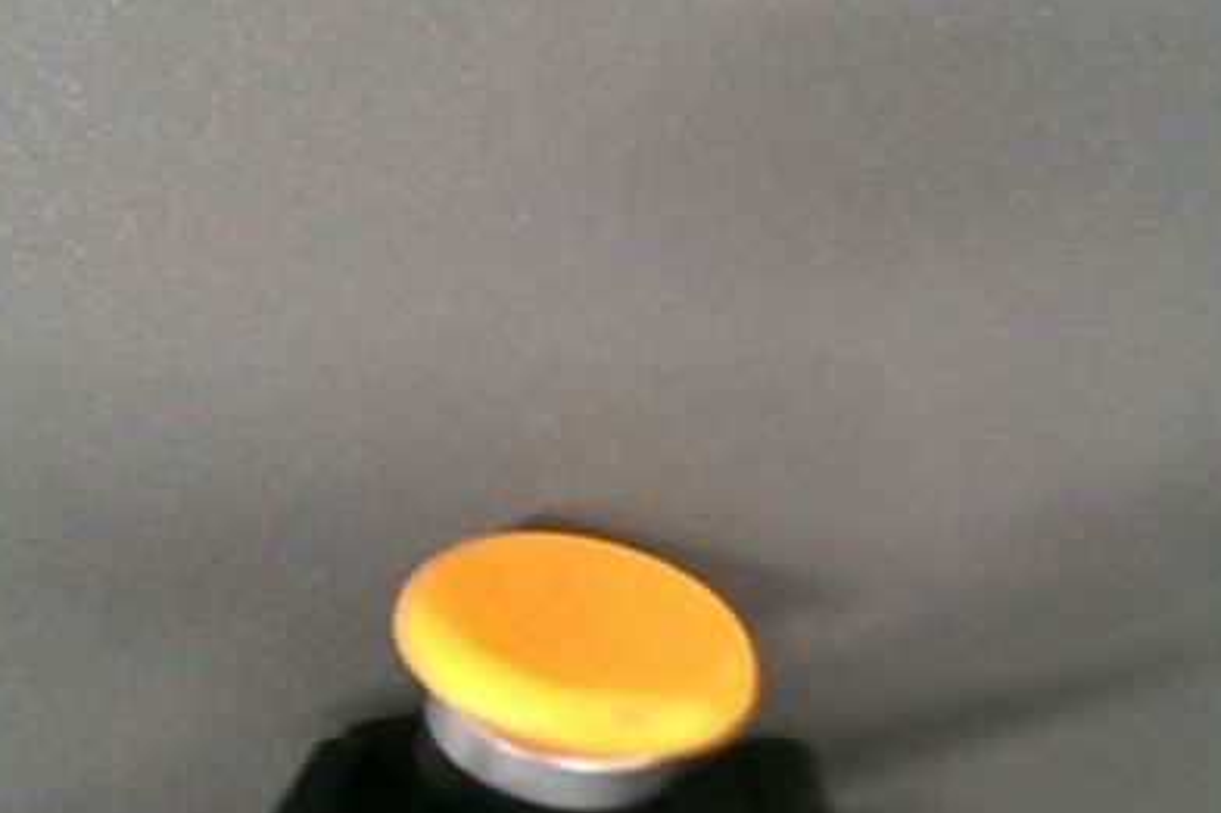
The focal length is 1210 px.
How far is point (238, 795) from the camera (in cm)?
15.8
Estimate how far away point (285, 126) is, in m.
0.136
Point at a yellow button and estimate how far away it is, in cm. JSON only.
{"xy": [580, 646], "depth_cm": 12.7}
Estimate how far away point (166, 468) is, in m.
0.146
